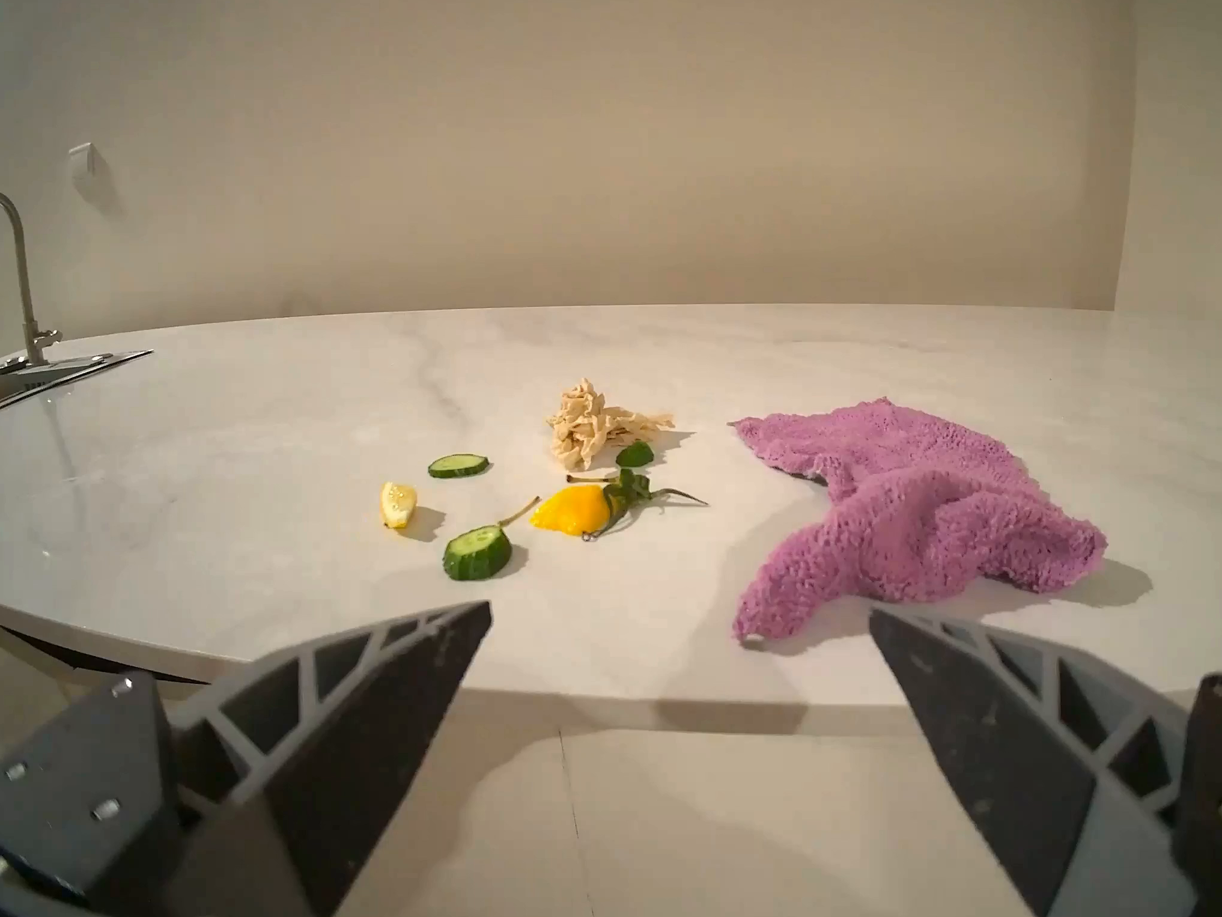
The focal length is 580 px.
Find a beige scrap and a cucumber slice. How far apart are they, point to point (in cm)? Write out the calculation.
Beige scrap: at (586, 423), depth ≈ 31.2 cm
Cucumber slice: at (458, 465), depth ≈ 30.3 cm
Difference in the image plane ≈ 7.0 cm
Depth difference = 31.2 − 30.3 = 0.9 cm
Straight-line distance = √(difference in the image plane² + depth difference²) = √(7.0² + 0.9²) = 7.1 cm
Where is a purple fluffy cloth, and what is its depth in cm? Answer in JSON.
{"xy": [933, 506], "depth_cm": 19.9}
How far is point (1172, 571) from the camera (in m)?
0.20
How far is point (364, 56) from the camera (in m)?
0.93
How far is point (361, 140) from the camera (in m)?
0.99
